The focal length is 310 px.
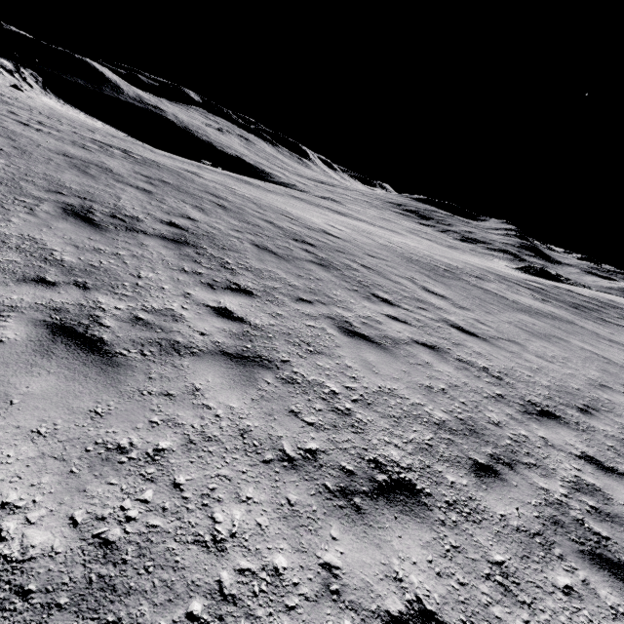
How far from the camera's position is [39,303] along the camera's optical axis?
356cm

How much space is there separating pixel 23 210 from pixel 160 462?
577cm

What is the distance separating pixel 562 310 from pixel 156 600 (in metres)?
22.9

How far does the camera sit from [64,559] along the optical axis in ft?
5.65

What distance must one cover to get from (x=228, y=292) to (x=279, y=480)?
3628 millimetres

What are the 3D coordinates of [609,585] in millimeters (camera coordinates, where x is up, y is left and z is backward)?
(-2364, -2575, -2697)

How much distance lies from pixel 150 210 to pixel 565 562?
9.64 metres

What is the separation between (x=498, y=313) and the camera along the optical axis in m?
11.9

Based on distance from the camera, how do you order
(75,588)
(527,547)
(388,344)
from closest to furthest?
(75,588)
(527,547)
(388,344)

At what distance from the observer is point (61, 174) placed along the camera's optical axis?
798 cm

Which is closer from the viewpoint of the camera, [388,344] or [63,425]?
[63,425]

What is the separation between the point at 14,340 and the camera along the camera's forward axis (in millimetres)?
2963

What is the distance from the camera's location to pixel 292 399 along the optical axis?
140 inches

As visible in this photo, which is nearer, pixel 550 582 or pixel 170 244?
pixel 550 582

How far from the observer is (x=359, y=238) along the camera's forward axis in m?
16.7

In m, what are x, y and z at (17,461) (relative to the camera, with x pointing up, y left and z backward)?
(-0.99, 1.95, -2.06)

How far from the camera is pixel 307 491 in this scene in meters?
2.58

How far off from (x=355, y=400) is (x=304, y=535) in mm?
1841

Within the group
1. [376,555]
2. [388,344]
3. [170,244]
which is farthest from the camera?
[170,244]

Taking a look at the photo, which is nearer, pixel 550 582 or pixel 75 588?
pixel 75 588

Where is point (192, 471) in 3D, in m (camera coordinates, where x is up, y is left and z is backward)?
(-1.23, 0.92, -2.41)

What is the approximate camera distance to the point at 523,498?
3324 mm

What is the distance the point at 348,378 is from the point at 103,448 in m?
2.86
